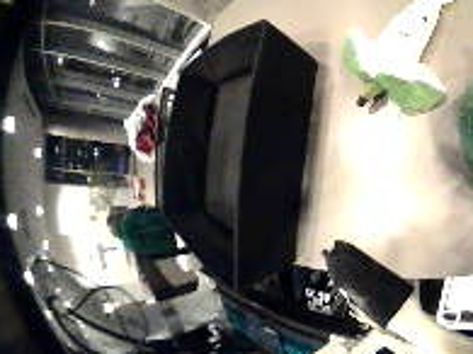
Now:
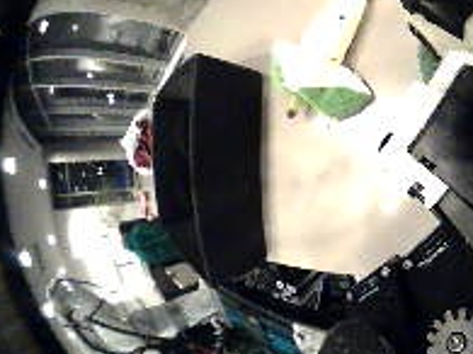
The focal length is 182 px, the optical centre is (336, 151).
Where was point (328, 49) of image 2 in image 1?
[410, 44]
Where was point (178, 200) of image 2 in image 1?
[187, 185]
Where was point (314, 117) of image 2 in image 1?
[381, 109]
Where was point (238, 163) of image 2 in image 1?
[288, 149]
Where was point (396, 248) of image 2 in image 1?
[457, 246]
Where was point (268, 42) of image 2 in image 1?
[325, 33]
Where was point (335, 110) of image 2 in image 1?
[409, 104]
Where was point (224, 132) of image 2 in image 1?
[280, 111]
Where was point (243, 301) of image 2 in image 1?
[256, 308]
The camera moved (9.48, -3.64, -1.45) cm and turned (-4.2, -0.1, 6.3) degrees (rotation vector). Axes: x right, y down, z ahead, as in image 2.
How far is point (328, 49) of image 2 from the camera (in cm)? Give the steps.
Match in image 1: (410, 44)
Lens distortion: too large to triangulate
Depth ≈ 21.5 cm
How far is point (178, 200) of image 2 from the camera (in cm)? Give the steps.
Match in image 1: (187, 185)
Lens distortion: too large to triangulate
Depth ≈ 45.5 cm
